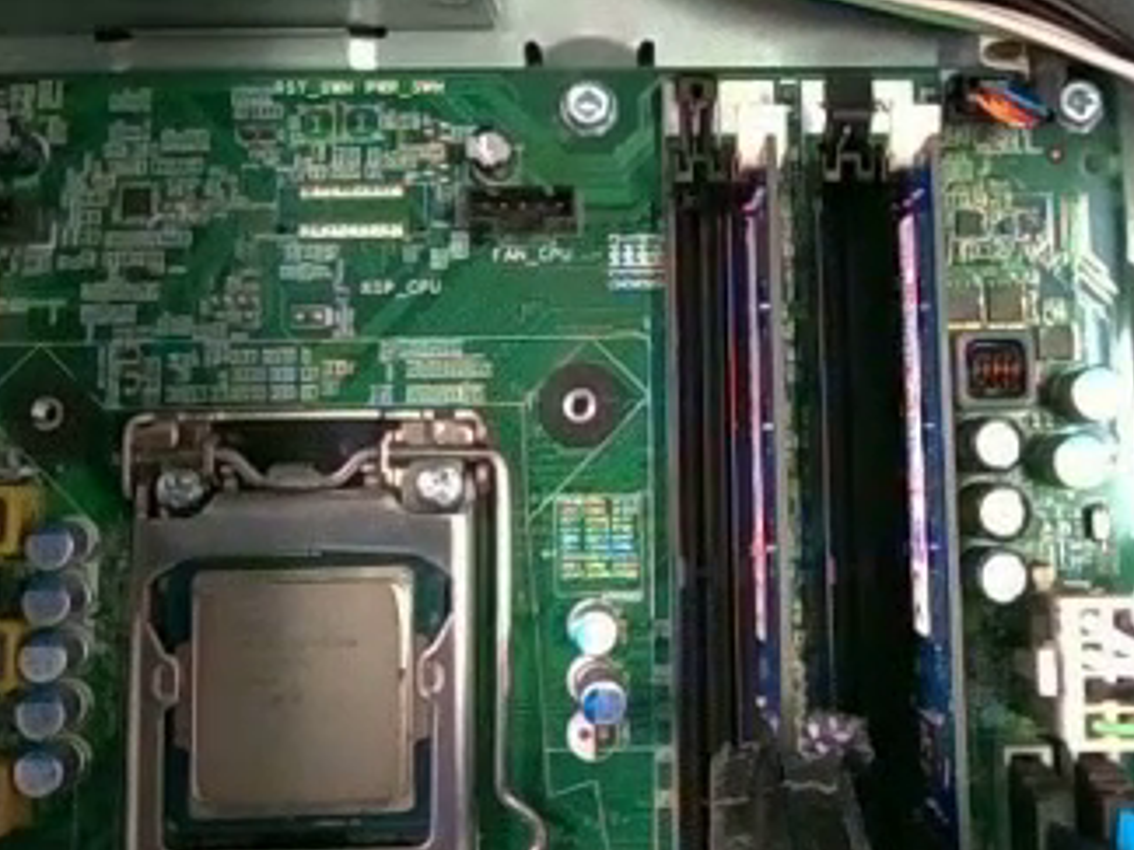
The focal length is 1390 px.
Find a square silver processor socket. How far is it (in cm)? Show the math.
Location: (302, 652)
Opposite edges: (299, 571), (299, 816)
Apparent size = 816 - 571 = 245 px
True size ≈ 3.2 cm
Depth = focal length × true size / apparent size = 1390 × 3.2 / 245 = 18.2 cm
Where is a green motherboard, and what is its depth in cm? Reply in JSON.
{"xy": [131, 536], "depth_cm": 19.2}
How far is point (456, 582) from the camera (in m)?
0.19
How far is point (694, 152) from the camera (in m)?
0.20
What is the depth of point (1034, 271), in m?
0.20
